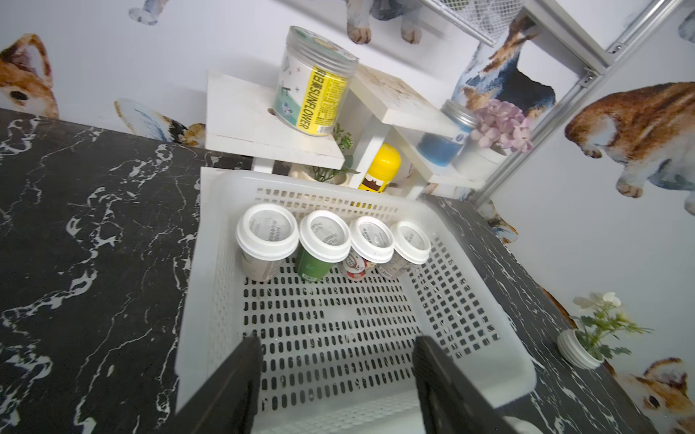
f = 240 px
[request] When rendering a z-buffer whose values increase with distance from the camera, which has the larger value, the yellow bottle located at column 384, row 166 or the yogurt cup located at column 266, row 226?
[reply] The yellow bottle
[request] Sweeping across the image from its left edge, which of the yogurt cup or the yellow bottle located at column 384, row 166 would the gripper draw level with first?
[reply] The yogurt cup
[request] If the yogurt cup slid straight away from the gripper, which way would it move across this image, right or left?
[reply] Left
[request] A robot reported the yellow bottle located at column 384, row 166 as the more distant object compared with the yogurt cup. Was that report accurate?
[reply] Yes
